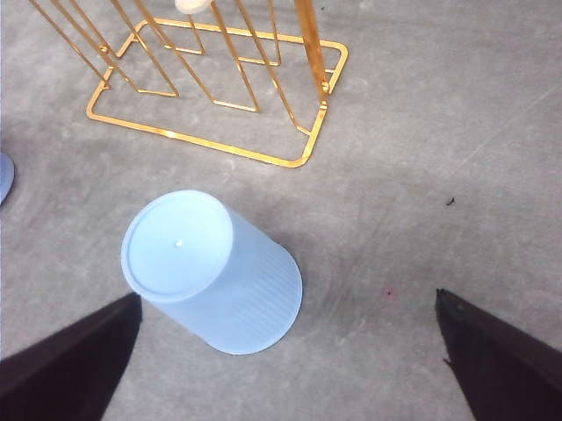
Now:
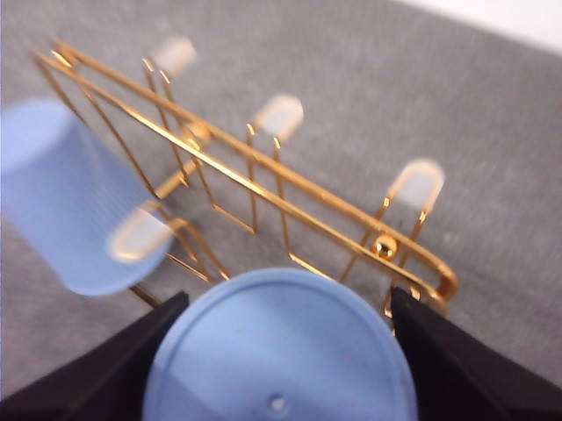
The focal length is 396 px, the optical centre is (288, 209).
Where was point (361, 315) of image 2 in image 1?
moved
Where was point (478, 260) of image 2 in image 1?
[391, 12]
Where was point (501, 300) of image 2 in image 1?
[415, 31]
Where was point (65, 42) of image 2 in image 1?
out of view
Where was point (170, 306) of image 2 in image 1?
on the gripper
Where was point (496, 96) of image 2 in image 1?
out of view
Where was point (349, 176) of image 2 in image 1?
out of view
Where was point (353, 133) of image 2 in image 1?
out of view
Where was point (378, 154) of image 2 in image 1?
out of view
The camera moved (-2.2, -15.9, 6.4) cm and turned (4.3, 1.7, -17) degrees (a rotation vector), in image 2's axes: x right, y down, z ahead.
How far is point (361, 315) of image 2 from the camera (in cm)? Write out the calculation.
Same point in image 1: it moved, so can't triangulate
Depth ≈ 8.8 cm
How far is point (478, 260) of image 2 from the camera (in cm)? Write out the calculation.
Same point in image 1: (391, 12)
Lens distortion: small
With the camera's turn undone = (391, 12) rotated by (-4.3, -1.7, 17) degrees = (422, 84)
Parallax in y = 84 − 260 = -176 px
Pixels from centre = 84 − 209 = -125 px
Depth = (focal length × move down − pixels from centre × move ahead) / parallax = (396 × (-15.9) − (-125) × 6.4) / (-176) = (-6296.4 − (-800)) / (-176) = -5496.4 / (-176) = 31.2 cm
